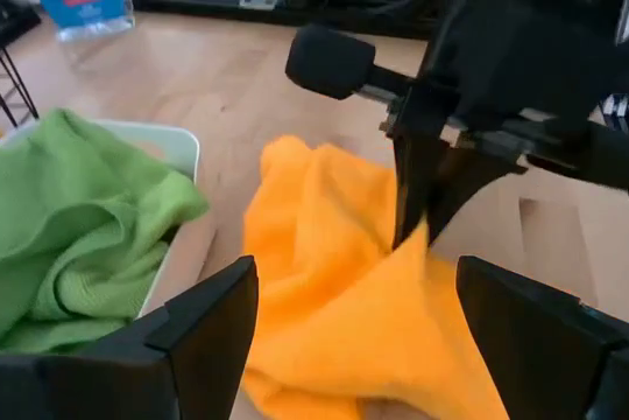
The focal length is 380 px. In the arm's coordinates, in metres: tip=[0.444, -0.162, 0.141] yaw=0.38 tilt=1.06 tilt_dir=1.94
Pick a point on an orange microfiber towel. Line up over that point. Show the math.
Orange microfiber towel: at (361, 336)
Going straight down, the gripper lands at: (334, 407)
Offset right in the picture ≈ 0.016 m
Offset up in the picture ≈ 0.031 m
Picture right, in the arm's axes = (cos(yaw), sin(yaw)) = (cos(0.38), sin(0.38)) = (0.929, 0.371)
Picture up, in the arm's axes = (-sin(yaw), cos(yaw)) = (-0.371, 0.929)
Move = offset right * picture right + offset up * picture up = 0.016 * (0.929, 0.371) + 0.031 * (-0.371, 0.929) = (0.003, 0.035) m
Target = tip + move = (0.444, -0.162) + (0.003, 0.035) = (0.447, -0.127) m
Distance to move = sqrt(0.003^2 + 0.035^2) = 0.035 m
Lined up before the move (within 0.02 m)? 0.035 >= 0.02, so no
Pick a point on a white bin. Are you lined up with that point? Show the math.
White bin: at (175, 144)
Going straight down, the gripper lands at: (334, 407)
Offset right in the picture ≈ -0.110 m
Offset up in the picture ≈ 0.148 m
Picture right, in the arm's axes = (cos(yaw), sin(yaw)) = (cos(0.38), sin(0.38)) = (0.929, 0.371)
Picture up, in the arm's axes = (-sin(yaw), cos(yaw)) = (-0.371, 0.929)
Move = offset right * picture right + offset up * picture up = -0.110 * (0.929, 0.371) + 0.148 * (-0.371, 0.929) = (-0.157, 0.097) m
Target = tip + move = (0.444, -0.162) + (-0.157, 0.097) = (0.287, -0.065) m
Distance to move = sqrt((-0.157)^2 + 0.097^2) = 0.185 m
Lined up (within 0.02 m)? 0.185 >= 0.02, so no
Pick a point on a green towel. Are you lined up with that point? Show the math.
Green towel: at (66, 205)
Going straight down, the gripper lands at: (334, 407)
Offset right in the picture ≈ -0.149 m
Offset up in the picture ≈ 0.080 m
Picture right, in the arm's axes = (cos(yaw), sin(yaw)) = (cos(0.38), sin(0.38)) = (0.929, 0.371)
Picture up, in the arm's axes = (-sin(yaw), cos(yaw)) = (-0.371, 0.929)
Move = offset right * picture right + offset up * picture up = -0.149 * (0.929, 0.371) + 0.080 * (-0.371, 0.929) = (-0.168, 0.019) m
Target = tip + move = (0.444, -0.162) + (-0.168, 0.019) = (0.276, -0.143) m
Distance to move = sqrt((-0.168)^2 + 0.019^2) = 0.169 m
Lined up (within 0.02 m)? 0.169 >= 0.02, so no
